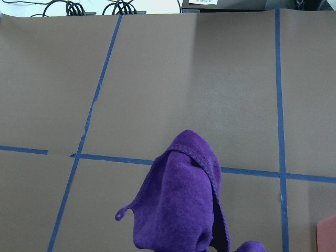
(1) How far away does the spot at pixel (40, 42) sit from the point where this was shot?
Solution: 0.656 meters
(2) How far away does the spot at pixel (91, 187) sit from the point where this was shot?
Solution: 0.473 meters
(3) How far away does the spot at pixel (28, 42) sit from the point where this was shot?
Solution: 0.665 meters
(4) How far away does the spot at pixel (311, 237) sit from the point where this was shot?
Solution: 0.387 meters
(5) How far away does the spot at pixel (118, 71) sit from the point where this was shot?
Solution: 0.579 meters
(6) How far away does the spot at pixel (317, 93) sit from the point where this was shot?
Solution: 0.484 meters
